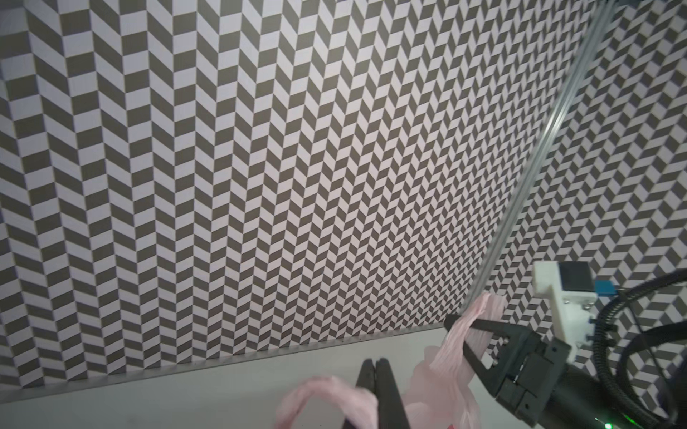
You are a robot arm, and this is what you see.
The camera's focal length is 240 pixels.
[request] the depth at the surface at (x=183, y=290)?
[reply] 0.436 m
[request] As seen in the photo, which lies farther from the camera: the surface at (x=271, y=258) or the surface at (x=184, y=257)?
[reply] the surface at (x=271, y=258)
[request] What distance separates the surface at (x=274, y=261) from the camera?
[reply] 0.501 m
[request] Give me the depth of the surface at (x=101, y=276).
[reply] 0.372 m
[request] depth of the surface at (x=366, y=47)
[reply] 0.406 m
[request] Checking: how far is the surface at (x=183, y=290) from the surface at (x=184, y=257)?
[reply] 0.063 m
